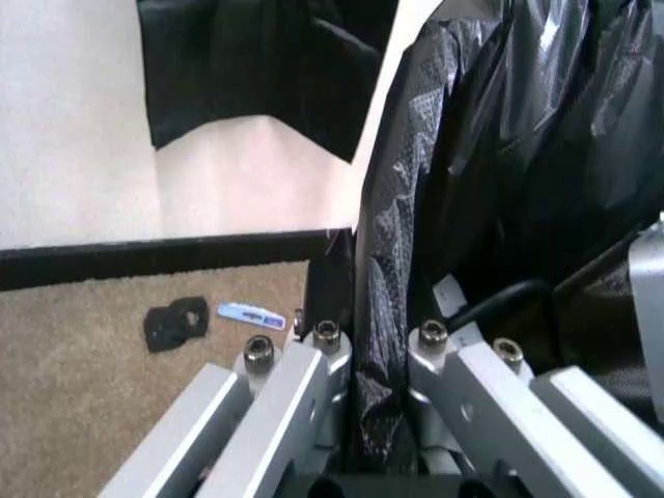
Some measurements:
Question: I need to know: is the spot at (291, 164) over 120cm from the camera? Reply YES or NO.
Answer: NO.

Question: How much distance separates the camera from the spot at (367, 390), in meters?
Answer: 0.091m.

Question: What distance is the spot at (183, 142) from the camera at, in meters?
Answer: 0.451m.

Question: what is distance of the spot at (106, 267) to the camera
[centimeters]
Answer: 49.1cm.

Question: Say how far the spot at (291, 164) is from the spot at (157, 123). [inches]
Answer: 8.8in.

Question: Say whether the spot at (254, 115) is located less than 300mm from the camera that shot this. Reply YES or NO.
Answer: NO.

